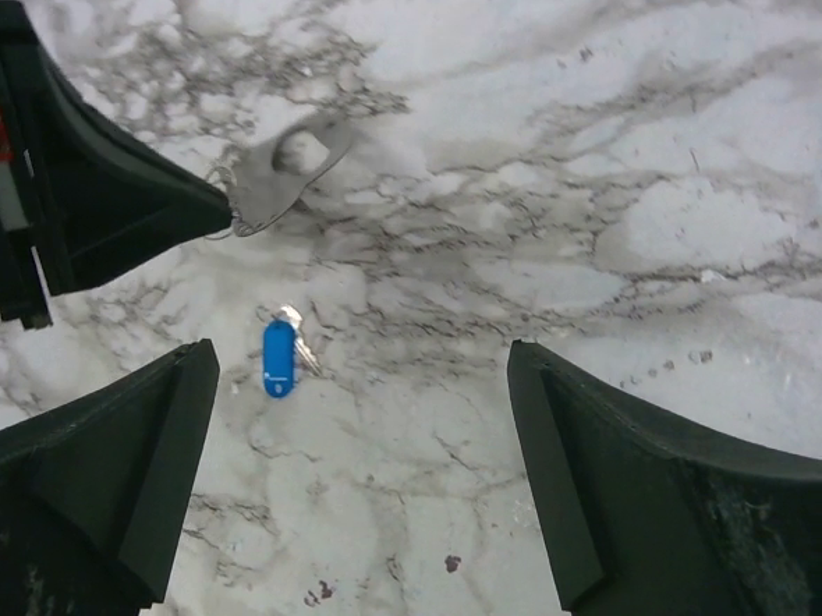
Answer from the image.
Is the silvery holed metal plate seen at x=262, y=191 less than 46cm away from the gripper tips or not? Yes.
